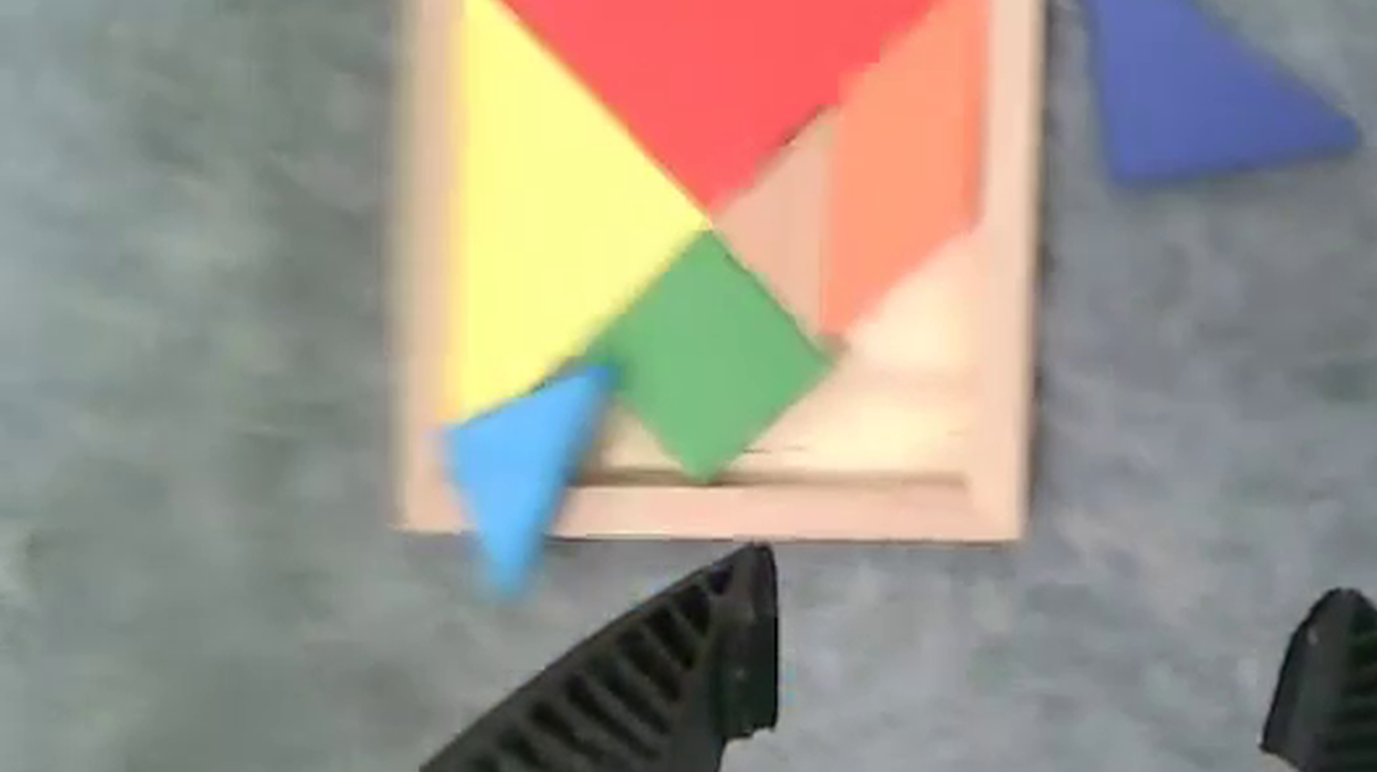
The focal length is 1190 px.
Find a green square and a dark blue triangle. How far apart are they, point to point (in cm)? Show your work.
Green square: at (710, 359), depth ≈ 24.6 cm
Dark blue triangle: at (1179, 85), depth ≈ 23.0 cm
Gap in the image plane ≈ 10.6 cm
Depth gap = 24.6 - 23.0 = 1.6 cm
Total distance = √(gap in the image plane² + depth gap²) = √(10.6² + 1.6²) = 10.7 cm
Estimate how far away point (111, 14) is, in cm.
26.6
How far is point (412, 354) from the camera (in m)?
0.254
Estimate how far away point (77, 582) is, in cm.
26.0
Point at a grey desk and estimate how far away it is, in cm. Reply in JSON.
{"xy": [1362, 372], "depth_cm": 23.6}
